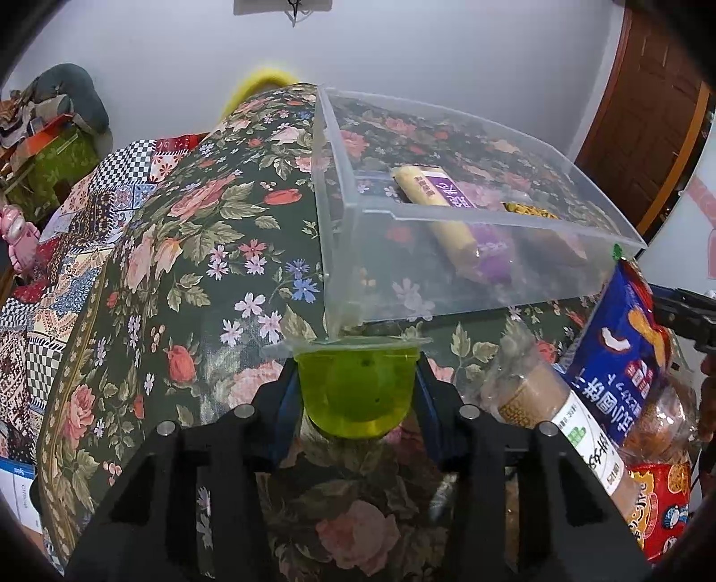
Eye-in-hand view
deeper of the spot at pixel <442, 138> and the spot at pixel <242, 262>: the spot at pixel <442, 138>
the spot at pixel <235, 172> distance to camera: 206 mm
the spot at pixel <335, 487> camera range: 93 mm
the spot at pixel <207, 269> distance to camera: 140 mm
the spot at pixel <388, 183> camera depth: 221 mm
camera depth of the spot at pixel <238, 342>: 120 mm
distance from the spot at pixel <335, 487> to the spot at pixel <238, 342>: 79 mm
